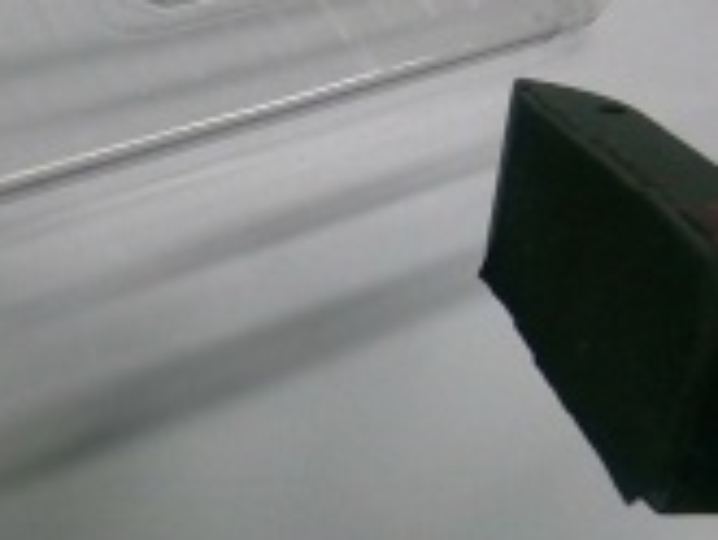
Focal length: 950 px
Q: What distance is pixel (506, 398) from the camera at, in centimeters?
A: 15.6 cm.
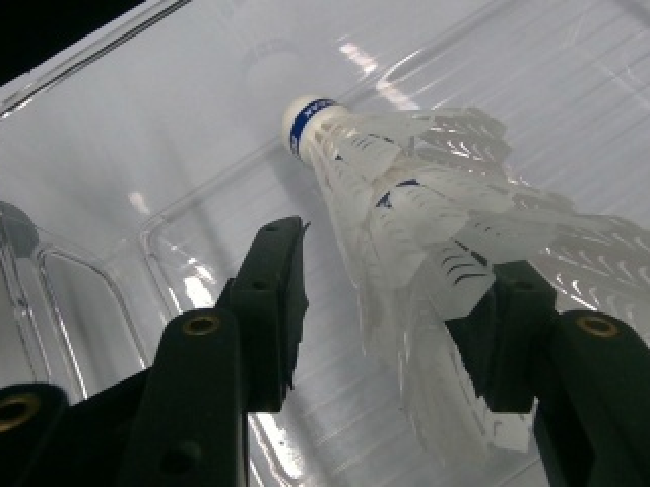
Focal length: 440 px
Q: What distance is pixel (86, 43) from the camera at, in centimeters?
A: 24.4 cm.
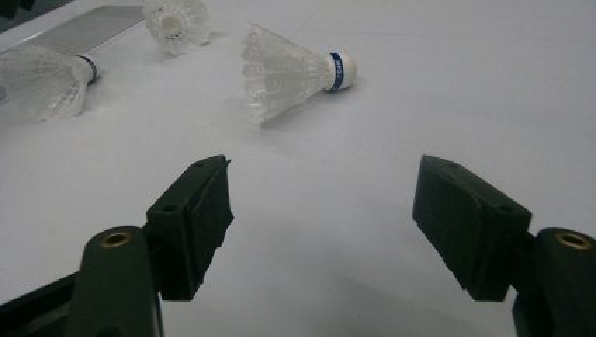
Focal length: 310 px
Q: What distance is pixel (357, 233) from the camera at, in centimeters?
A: 14.2 cm.
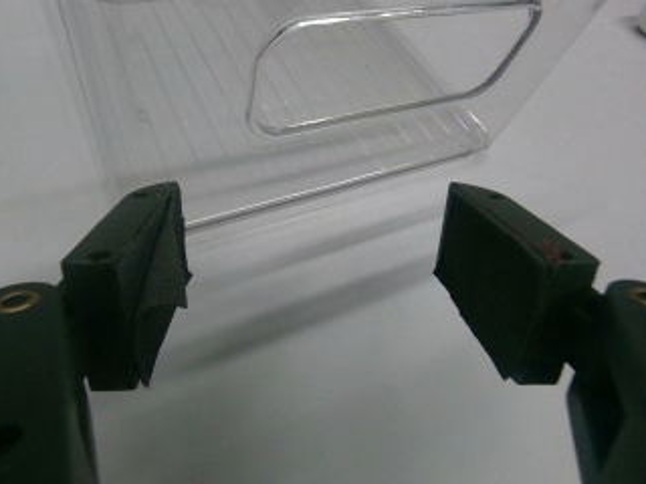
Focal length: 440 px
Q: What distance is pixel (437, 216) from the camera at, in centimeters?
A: 16.9 cm.
